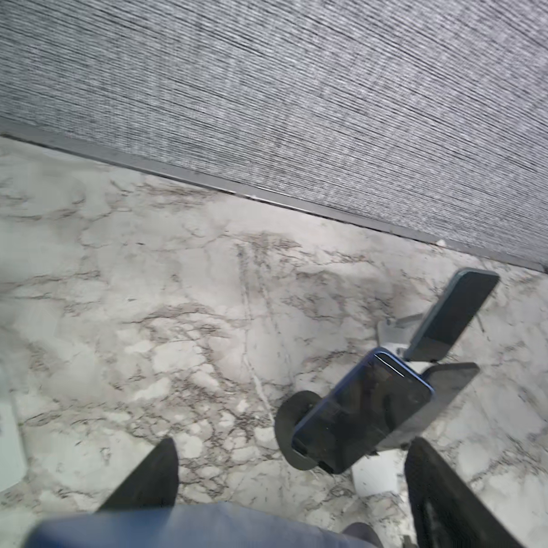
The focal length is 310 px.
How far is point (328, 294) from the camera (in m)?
0.49
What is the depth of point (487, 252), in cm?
70.0
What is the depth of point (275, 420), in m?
0.39
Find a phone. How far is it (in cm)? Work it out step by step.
Position in the image: (378, 396)
Endpoints: (333, 389), (382, 439)
Size in the image = √((382 - 333)² + (439 - 389)²) = 70 px
Physical size ≈ 7.1 cm
Depth = focal length · physical size / size in the image = 310 · 7.1 / 70 = 31.4 cm
